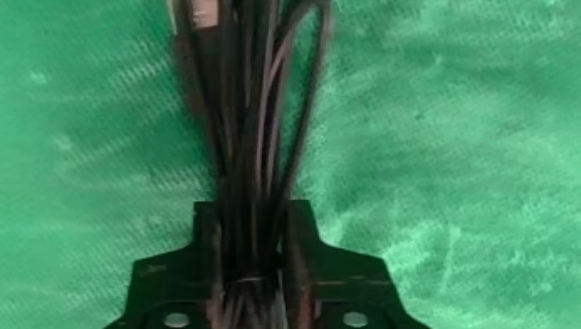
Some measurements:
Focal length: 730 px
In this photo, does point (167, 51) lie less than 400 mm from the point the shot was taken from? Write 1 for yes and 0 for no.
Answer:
1
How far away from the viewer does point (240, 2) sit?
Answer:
157 mm
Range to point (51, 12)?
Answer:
157 mm
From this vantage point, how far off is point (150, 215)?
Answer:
173 mm
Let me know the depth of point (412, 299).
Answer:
193 mm
